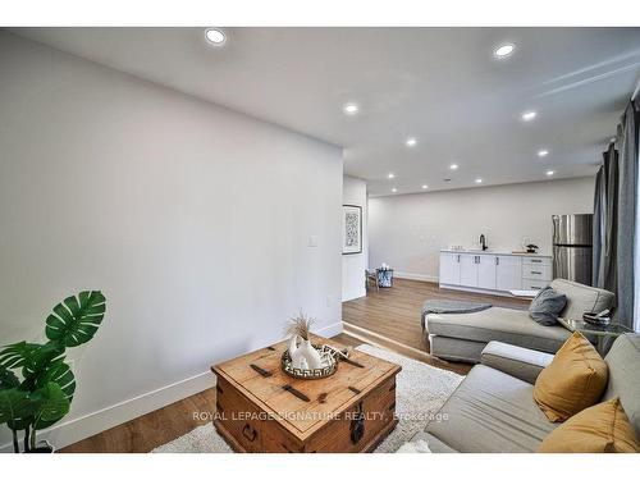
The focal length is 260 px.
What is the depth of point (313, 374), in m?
1.561
